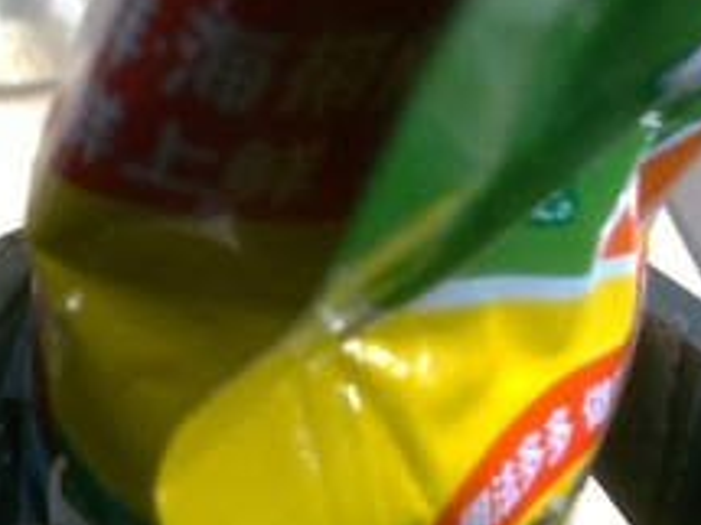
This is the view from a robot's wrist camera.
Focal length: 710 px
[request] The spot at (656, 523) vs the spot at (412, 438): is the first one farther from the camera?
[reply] Yes.
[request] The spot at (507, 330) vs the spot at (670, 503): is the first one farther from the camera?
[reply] No.
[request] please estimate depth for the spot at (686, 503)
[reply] Looks like 8.4 centimeters.
